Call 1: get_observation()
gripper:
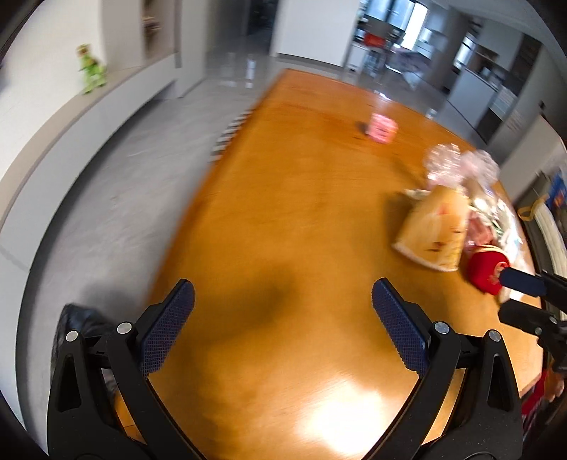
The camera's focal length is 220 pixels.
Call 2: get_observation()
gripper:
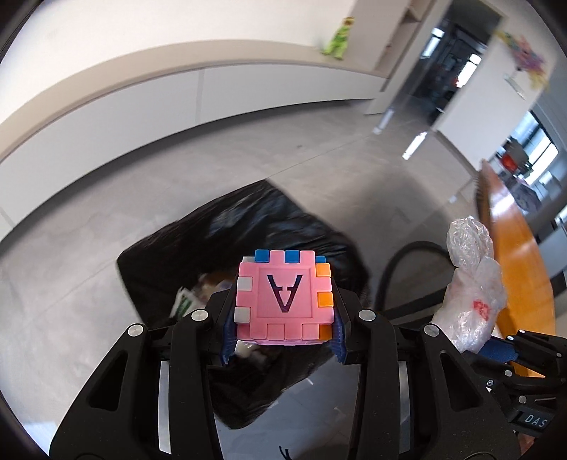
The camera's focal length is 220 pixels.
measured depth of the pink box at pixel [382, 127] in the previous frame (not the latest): 31 cm
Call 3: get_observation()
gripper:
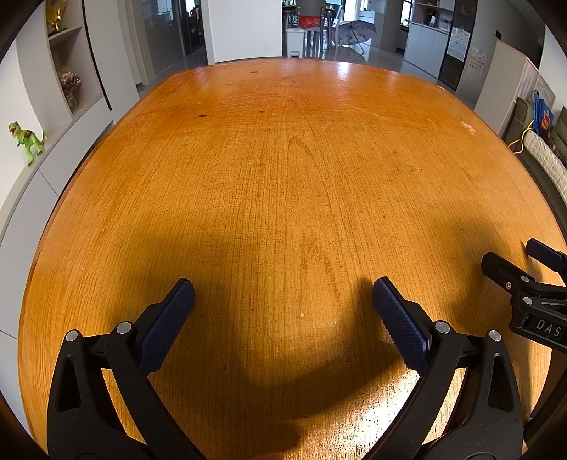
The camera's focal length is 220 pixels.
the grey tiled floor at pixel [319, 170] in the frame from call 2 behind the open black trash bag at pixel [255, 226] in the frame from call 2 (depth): 39 cm
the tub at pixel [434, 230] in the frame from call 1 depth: 20 cm
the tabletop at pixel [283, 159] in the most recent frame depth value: 17 cm
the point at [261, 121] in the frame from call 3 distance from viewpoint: 21 cm
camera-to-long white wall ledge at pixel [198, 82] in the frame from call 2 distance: 42 cm
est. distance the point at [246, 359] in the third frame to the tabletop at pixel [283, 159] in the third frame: 15 cm
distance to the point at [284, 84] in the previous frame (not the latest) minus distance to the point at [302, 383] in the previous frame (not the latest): 21 cm
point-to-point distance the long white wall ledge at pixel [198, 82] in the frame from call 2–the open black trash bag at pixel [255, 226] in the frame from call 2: 39 cm
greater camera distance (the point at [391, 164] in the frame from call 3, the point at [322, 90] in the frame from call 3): The point at [322, 90] in the frame from call 3
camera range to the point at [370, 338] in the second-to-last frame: 7 cm
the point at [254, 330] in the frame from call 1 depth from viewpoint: 16 cm
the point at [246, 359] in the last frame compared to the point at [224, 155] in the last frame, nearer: The point at [246, 359] in the last frame
